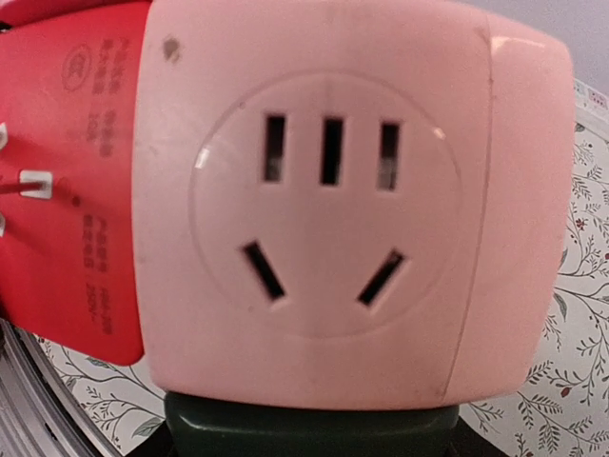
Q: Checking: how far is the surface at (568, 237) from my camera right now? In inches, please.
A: 9.9
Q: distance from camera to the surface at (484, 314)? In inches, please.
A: 1.8
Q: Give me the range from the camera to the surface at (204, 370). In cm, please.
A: 4.9
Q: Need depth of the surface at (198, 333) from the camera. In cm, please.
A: 4.7
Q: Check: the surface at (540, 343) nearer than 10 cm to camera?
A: No.
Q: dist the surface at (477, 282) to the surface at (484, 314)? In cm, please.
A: 0.6
